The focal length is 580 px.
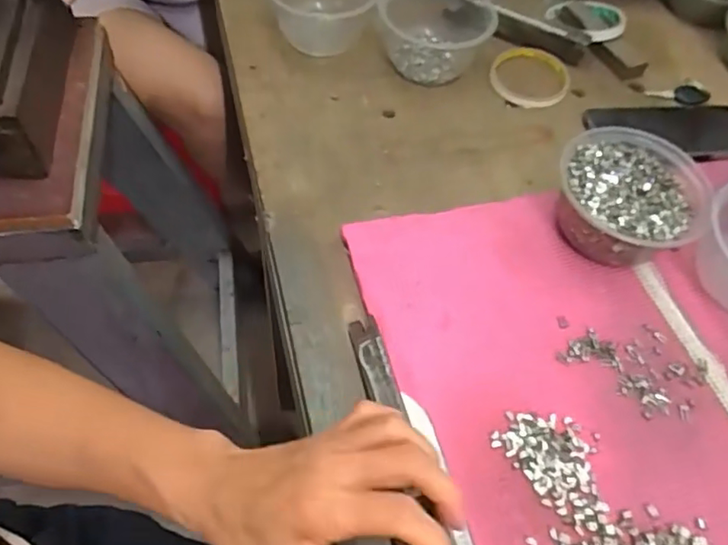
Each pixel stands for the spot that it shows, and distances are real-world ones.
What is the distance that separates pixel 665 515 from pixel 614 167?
25.6 centimetres

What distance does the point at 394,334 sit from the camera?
42.3cm

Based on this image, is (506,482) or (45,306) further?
(45,306)

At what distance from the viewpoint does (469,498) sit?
0.37 metres

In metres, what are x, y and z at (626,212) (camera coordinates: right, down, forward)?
(0.198, -0.046, 0.440)

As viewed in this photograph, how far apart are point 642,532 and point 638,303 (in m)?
0.17

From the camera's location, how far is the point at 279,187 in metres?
0.50

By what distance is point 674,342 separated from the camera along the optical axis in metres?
0.44

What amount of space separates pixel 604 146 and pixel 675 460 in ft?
0.78

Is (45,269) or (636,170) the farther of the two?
(45,269)

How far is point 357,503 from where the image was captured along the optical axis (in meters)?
0.29

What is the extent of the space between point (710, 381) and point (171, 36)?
0.76 m

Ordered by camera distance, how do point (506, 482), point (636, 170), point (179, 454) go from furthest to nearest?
point (636, 170), point (506, 482), point (179, 454)

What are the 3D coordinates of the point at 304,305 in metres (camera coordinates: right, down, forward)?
(-0.046, 0.025, 0.444)

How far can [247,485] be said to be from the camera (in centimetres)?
31.2

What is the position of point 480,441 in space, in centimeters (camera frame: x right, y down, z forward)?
(7.6, 11.0, 38.7)

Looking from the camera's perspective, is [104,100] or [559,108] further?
[104,100]

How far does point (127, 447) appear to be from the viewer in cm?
33.5

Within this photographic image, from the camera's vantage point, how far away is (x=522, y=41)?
0.64 metres

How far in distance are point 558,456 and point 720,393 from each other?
136mm

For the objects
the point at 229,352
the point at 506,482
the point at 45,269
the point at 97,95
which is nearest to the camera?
the point at 506,482

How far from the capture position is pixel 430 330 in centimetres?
43.0

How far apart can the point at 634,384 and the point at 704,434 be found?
53 millimetres
